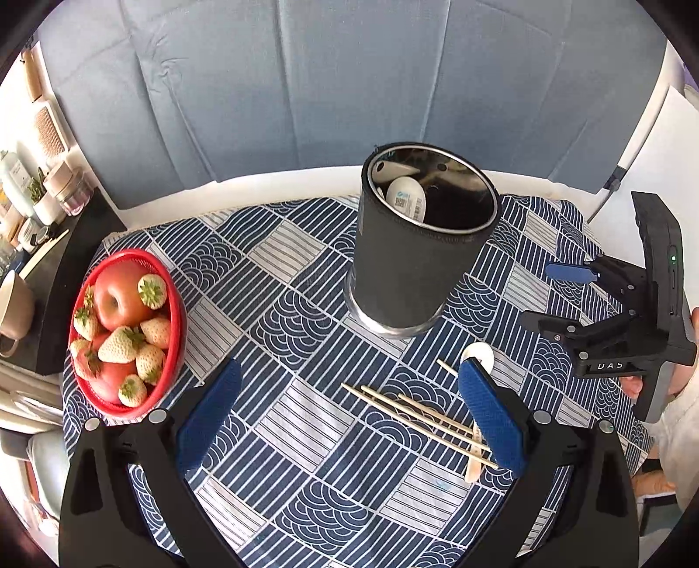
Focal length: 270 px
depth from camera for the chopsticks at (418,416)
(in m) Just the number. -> 0.231
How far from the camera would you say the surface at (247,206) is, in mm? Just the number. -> 370
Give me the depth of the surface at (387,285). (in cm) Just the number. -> 21.3
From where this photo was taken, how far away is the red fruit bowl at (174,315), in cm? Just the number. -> 20.0
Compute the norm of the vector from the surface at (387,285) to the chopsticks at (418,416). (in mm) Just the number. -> 133
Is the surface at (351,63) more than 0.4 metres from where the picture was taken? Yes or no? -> no
